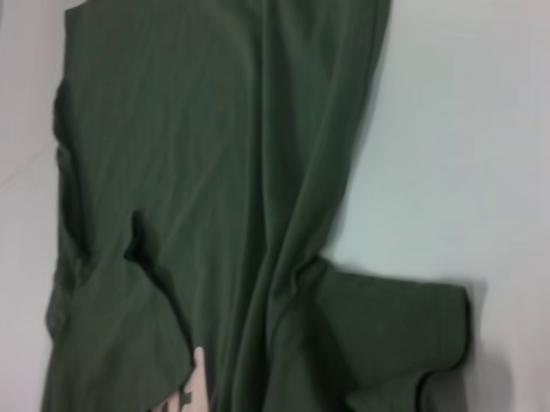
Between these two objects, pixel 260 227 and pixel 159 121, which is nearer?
pixel 260 227

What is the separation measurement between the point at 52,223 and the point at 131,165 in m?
0.19

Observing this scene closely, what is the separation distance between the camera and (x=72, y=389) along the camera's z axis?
1.504ft

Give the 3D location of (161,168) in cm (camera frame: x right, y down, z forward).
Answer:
(-10.3, -3.5, 45.6)

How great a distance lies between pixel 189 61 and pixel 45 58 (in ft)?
1.46

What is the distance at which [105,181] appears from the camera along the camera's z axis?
0.53 m

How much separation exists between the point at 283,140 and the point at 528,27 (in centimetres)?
15.6

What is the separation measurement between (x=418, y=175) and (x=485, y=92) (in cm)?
5.0

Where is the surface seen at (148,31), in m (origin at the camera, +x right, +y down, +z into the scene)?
(-0.136, -0.183, 0.543)

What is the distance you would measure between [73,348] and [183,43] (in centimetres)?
29.5

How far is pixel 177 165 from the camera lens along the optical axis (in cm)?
43.9

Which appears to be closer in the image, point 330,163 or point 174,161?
point 330,163

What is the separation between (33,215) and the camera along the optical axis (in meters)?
0.68

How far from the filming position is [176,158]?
1.449 feet

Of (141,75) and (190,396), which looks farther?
(141,75)

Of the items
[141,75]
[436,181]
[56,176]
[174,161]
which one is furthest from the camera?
[56,176]

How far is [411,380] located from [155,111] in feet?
1.16

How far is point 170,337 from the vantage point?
0.38 metres

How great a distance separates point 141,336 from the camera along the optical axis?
405mm

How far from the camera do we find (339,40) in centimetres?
33.0

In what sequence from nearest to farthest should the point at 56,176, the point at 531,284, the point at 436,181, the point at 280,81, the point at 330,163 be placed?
the point at 531,284 → the point at 436,181 → the point at 330,163 → the point at 280,81 → the point at 56,176

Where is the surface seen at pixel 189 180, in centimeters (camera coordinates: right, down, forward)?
(-7.3, -2.2, 41.9)

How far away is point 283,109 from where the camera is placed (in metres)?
0.35
